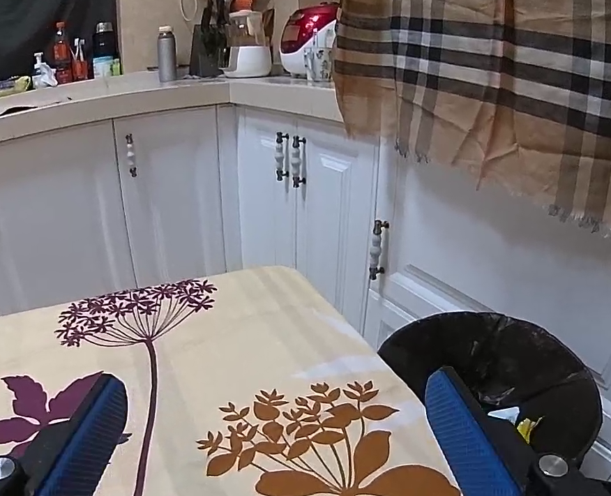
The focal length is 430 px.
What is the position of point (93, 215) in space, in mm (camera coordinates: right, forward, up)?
(-563, 1039, 92)

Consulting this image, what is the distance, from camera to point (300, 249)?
3.430 ft

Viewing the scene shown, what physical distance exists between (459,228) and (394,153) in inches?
6.83

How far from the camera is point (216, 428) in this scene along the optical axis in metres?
0.270

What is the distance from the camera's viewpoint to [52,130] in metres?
0.892

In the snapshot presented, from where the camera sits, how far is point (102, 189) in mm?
1029

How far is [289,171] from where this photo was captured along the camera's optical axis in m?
0.989

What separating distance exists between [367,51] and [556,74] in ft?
1.026

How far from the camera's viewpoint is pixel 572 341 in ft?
1.606

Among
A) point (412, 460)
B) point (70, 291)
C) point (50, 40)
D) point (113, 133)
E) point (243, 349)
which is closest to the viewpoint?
point (412, 460)

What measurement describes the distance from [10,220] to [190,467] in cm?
97.6

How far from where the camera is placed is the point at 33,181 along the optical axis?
0.909 meters

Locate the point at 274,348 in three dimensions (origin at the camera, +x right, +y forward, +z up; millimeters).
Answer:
(-26, 351, -84)

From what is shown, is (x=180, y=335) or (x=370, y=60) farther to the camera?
(x=370, y=60)

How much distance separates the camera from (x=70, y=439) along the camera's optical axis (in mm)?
76

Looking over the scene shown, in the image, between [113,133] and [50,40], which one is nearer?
[113,133]

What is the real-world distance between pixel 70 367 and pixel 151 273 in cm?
93.4

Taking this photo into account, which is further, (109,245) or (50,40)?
(50,40)

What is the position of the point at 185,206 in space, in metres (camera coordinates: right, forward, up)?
(-0.342, 1.193, 0.122)

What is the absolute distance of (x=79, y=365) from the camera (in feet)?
1.044

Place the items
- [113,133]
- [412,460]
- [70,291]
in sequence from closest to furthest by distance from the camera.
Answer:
[412,460] → [113,133] → [70,291]

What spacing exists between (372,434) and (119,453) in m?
0.171

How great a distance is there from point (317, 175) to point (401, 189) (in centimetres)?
24.4
